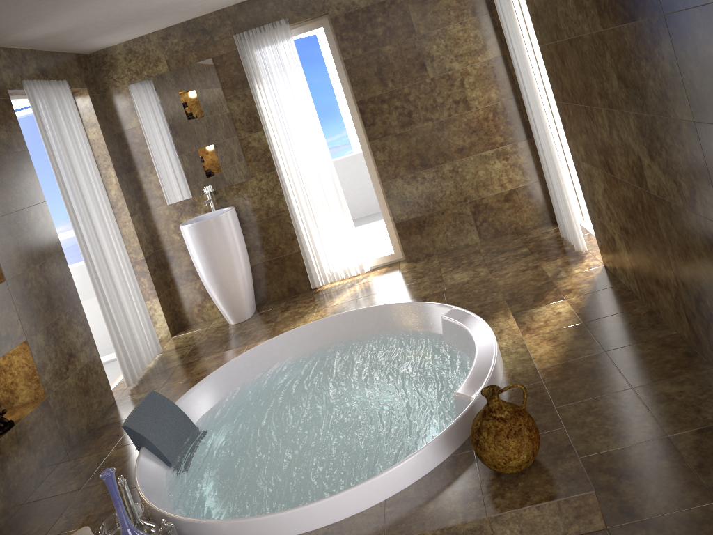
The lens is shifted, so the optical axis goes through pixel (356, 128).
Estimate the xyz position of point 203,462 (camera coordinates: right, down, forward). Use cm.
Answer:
(-70, 153, 276)

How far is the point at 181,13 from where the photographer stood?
472 centimetres

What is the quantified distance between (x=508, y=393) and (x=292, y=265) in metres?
2.92

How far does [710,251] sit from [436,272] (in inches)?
105

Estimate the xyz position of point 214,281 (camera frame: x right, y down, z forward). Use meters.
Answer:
(-1.13, 1.21, 4.77)

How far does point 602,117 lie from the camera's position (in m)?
2.87

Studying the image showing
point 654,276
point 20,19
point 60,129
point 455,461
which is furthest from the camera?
point 60,129

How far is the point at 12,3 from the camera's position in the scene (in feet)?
10.6

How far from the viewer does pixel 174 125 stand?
5.11m

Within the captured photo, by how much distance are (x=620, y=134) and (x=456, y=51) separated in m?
2.33

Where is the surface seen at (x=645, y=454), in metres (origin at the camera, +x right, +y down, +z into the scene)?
(0.99, 1.12, 2.07)

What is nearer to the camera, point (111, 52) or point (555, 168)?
point (555, 168)

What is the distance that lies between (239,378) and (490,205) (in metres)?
2.46

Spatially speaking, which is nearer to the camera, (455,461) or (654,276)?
(455,461)

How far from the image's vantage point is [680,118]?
203 centimetres

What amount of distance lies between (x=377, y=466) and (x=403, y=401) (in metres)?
0.43

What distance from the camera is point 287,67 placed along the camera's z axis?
16.4 feet

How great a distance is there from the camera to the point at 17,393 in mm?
3475

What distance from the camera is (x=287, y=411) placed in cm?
301

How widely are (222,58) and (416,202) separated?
2.02m

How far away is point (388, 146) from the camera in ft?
16.4

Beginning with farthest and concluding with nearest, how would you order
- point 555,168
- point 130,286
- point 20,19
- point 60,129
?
point 130,286, point 60,129, point 555,168, point 20,19

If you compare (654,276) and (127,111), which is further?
(127,111)
